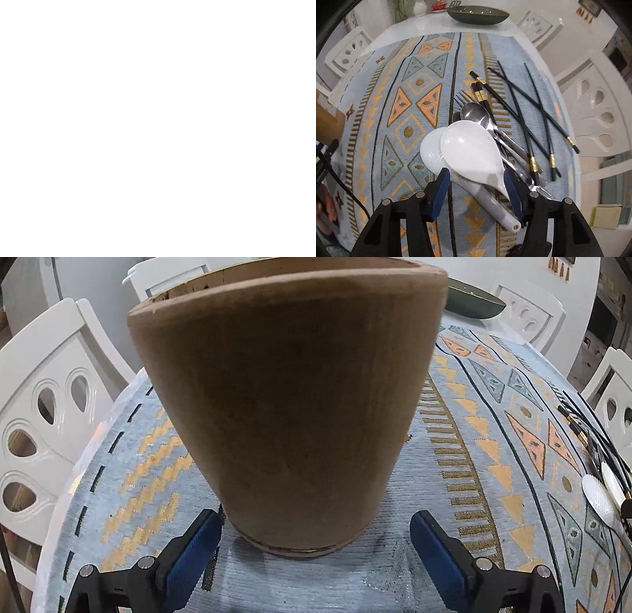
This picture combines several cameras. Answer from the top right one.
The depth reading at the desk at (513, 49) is 253 millimeters.
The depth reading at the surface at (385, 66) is 205 millimeters.
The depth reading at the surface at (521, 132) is 168 millimeters.
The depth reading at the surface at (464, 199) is 135 millimeters.
